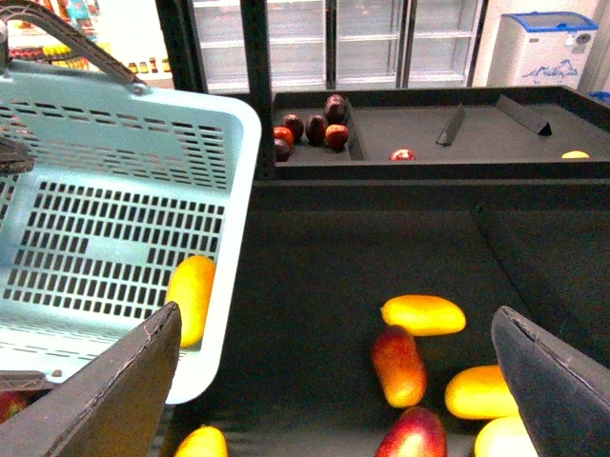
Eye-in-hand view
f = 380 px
(1) Tell me: the spot at column 94, row 119 or the spot at column 507, row 378, which is nearer the camera?
Solution: The spot at column 507, row 378.
(2) I want to know how far the spot at column 200, row 275 is from the spot at column 166, row 157. A rough figure will do.
Solution: 16cm.
(3) What's farther from the viewpoint: the spot at column 166, row 157 or the spot at column 193, row 196?
Solution: The spot at column 193, row 196.
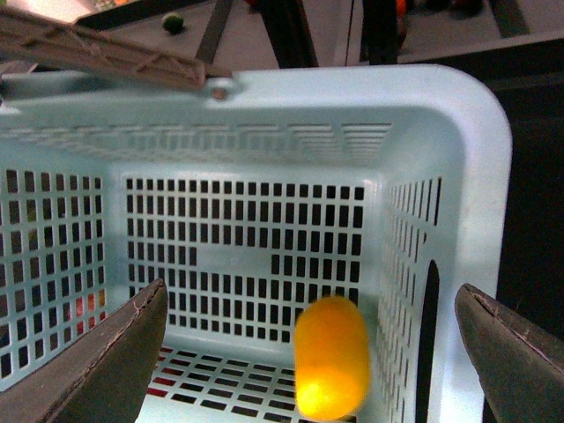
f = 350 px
(4) Tell me: the spot at column 390, row 95 or the spot at column 80, row 192, which is nearer the camera?
Solution: The spot at column 390, row 95.
(5) I want to know how far the spot at column 170, row 128 is from the spot at column 42, row 318. A rough figure will do.
Solution: 25cm.
(6) What's farther from the viewpoint: the spot at column 170, row 128 or the spot at column 207, row 389?
Solution: The spot at column 207, row 389.
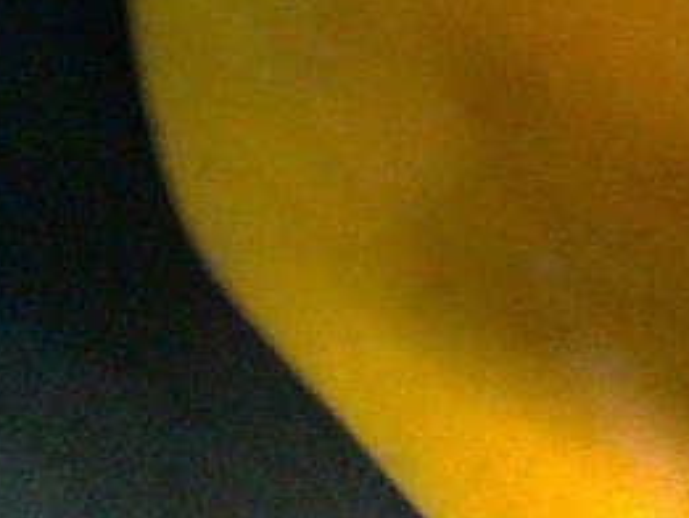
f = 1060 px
(7) I want to know how far the spot at column 135, row 455 is from the spot at column 473, row 101. A rough figure will do.
Solution: 7cm.
(8) What's farther from the viewpoint: the spot at column 11, row 43 or the spot at column 619, row 244?
Solution: The spot at column 11, row 43.
